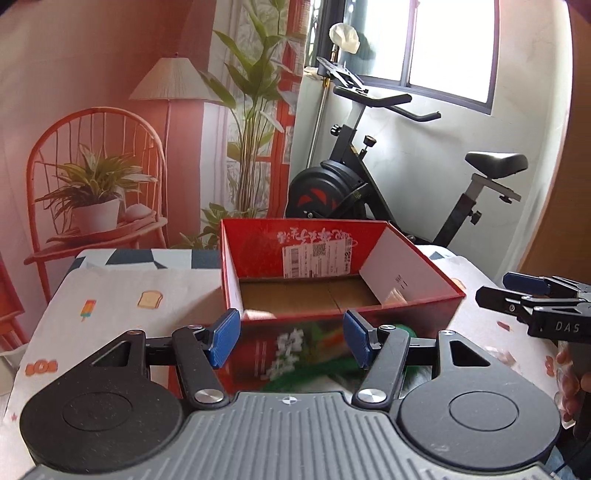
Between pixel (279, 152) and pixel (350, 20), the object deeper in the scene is pixel (350, 20).
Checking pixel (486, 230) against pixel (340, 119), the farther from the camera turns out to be pixel (340, 119).
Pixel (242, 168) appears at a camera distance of 90.5 centimetres.
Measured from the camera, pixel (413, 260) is 42.7 centimetres away.
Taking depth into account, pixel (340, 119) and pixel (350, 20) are 78.4 centimetres apart.
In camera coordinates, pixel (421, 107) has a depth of 109.0 centimetres.
